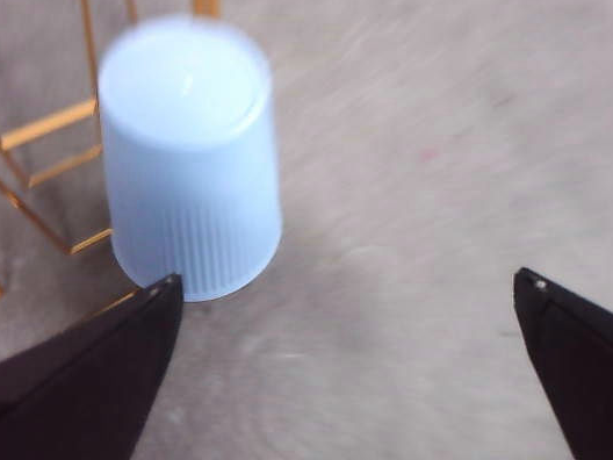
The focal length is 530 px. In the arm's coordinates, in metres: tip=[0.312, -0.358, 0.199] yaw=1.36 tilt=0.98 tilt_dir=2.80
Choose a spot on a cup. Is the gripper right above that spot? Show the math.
Cup: pixel (192, 151)
Going straight down, the gripper lands at: (282, 424)
Offset right in the image ≈ -0.049 m
Offset up in the image ≈ 0.056 m
Image right, in the arm's axes = (cos(yaw), sin(yaw)) = (cos(1.36), sin(1.36)) = (0.209, 0.978)
Image up, in the arm's axes = (-sin(yaw), cos(yaw)) = (-0.978, 0.209)
Move = offset right * image right + offset up * image up = -0.049 * (0.209, 0.978) + 0.056 * (-0.978, 0.209) = (-0.065, -0.036) m
New position = tip + move = (0.312, -0.358) + (-0.065, -0.036) = (0.247, -0.394) m
Distance to move = sqrt((-0.065)^2 + (-0.036)^2) = 0.074 m
Lined up (within 0.02 m)? 0.074 >= 0.02, so no
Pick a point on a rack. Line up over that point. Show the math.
Rack: pixel (63, 120)
Going straight down, the gripper lands at: (282, 424)
Offset right in the image ≈ -0.152 m
Offset up in the image ≈ 0.169 m
Image right, in the arm's axes = (cos(yaw), sin(yaw)) = (cos(1.36), sin(1.36)) = (0.209, 0.978)
Image up, in the arm's axes = (-sin(yaw), cos(yaw)) = (-0.978, 0.209)
Move = offset right * image right + offset up * image up = -0.152 * (0.209, 0.978) + 0.169 * (-0.978, 0.209) = (-0.197, -0.113) m
New position = tip + move = (0.312, -0.358) + (-0.197, -0.113) = (0.115, -0.471) m
Distance to move = sqrt((-0.197)^2 + (-0.113)^2) = 0.227 m
Lined up before the move (within 0.02 m)? 0.227 >= 0.02, so no
